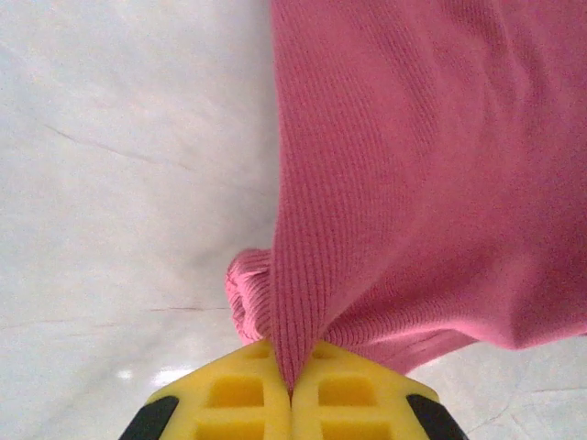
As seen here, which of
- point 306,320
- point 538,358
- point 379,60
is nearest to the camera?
point 306,320

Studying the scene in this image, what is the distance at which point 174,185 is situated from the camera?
0.164 metres

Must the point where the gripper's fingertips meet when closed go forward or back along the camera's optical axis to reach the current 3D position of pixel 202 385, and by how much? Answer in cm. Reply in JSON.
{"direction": "back", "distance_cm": 2.6}

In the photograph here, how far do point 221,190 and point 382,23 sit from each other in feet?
0.344

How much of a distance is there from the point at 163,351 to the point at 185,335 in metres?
0.012

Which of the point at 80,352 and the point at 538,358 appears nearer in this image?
the point at 80,352

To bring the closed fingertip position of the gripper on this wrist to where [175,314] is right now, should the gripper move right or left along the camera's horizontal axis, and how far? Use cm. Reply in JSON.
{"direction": "left", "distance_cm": 5.3}

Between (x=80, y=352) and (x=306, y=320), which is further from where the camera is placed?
(x=80, y=352)

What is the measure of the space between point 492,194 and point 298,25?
0.397ft

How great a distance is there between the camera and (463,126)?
0.164 meters

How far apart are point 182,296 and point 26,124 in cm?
10.2

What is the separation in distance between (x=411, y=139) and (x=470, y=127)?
0.036 meters

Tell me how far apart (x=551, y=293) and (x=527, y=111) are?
8.9 cm

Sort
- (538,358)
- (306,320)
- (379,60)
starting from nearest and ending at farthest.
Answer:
(306,320) → (379,60) → (538,358)

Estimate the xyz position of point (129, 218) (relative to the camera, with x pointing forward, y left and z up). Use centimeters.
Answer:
(16.3, 7.2, 0.1)

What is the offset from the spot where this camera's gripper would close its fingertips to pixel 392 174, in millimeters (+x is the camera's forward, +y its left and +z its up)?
(52, -41, 54)

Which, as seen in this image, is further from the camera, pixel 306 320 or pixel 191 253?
pixel 191 253

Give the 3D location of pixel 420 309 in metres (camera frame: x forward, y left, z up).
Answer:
(0.151, -0.056, -0.037)

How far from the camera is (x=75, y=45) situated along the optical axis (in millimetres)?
157

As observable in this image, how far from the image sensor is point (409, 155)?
0.498 feet

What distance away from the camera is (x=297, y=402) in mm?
62

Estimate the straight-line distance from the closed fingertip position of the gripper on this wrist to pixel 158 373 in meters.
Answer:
0.103

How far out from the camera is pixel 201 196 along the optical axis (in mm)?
166

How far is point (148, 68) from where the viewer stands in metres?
0.161

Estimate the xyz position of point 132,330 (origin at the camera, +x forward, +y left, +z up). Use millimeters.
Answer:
(165, 72, -50)

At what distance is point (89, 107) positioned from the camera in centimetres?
15.9

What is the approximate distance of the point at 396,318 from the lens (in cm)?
14.6
